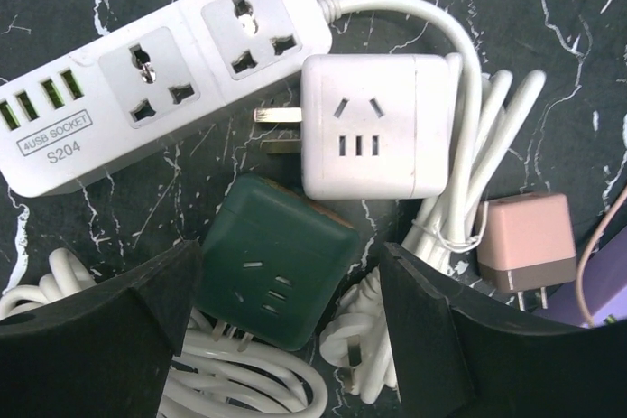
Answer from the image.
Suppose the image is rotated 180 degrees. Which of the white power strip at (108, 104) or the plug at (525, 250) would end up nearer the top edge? the plug
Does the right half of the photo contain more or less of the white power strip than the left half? less
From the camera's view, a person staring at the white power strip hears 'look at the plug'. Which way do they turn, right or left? right
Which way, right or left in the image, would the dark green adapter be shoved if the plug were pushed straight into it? left
